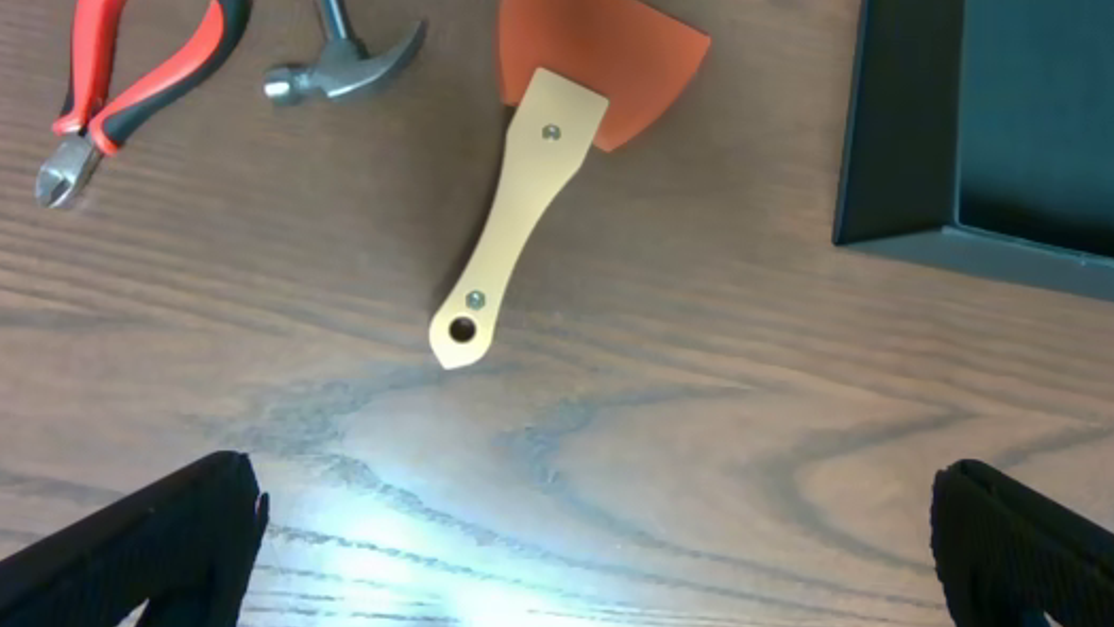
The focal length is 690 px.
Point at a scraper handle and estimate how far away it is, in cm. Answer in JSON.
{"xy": [562, 111], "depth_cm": 28.7}
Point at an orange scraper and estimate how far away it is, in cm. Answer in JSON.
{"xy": [600, 58], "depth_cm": 30.1}
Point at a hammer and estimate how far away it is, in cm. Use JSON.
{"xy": [345, 71], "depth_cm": 27.7}
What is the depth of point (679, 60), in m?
0.309
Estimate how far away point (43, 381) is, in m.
0.259
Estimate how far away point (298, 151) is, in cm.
28.3
